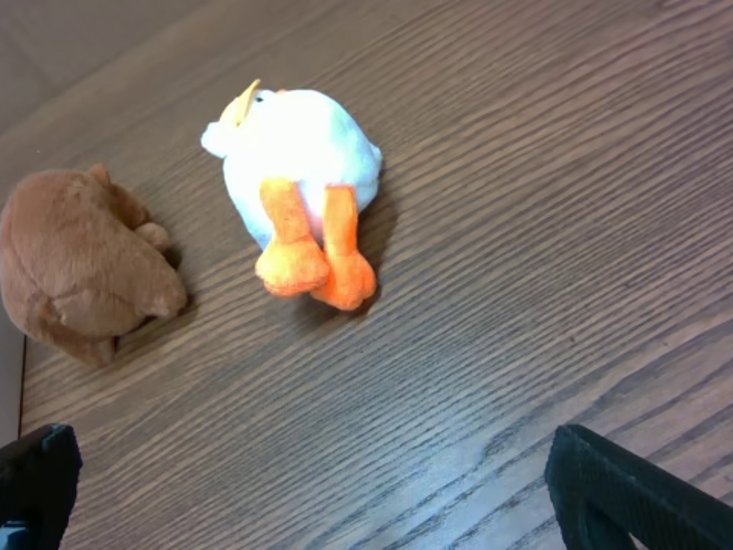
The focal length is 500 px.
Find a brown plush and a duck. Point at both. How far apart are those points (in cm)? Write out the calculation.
Brown plush: pixel (84, 262), depth ≈ 24.3 cm
Duck: pixel (293, 156), depth ≈ 22.7 cm
Difference in the image plane ≈ 11.4 cm
Depth difference = 24.3 − 22.7 = 1.6 cm
Straight-line distance = √(difference in the image plane² + depth difference²) = √(11.4² + 1.6²) = 11.5 cm
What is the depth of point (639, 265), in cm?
20.7
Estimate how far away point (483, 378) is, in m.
0.20
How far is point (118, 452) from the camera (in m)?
0.25
